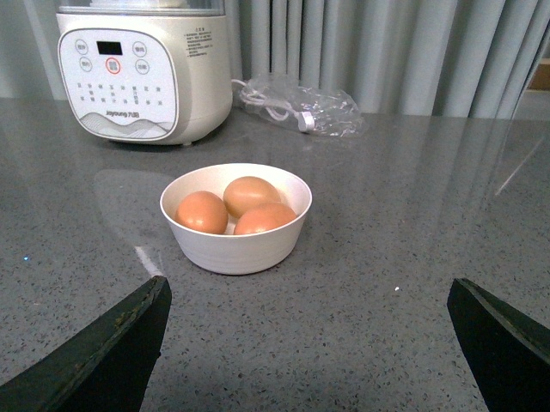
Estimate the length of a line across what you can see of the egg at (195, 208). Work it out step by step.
Actual size: about 4.0 cm
Endpoints: (179, 204), (227, 218)
Size in pixels = sqrt((227 - 179)^2 + (218 - 204)^2) = 50 px
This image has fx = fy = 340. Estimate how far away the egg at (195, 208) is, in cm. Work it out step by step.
Distance = focal length * actual size / size in pixels = 340 * 4.0 / 50 = 27.2 cm
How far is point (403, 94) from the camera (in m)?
0.674
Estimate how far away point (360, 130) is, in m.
0.549
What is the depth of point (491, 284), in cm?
25.6
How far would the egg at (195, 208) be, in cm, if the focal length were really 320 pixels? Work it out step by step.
Distance = focal length * actual size / size in pixels = 320 * 4.0 / 50 = 25.6 cm
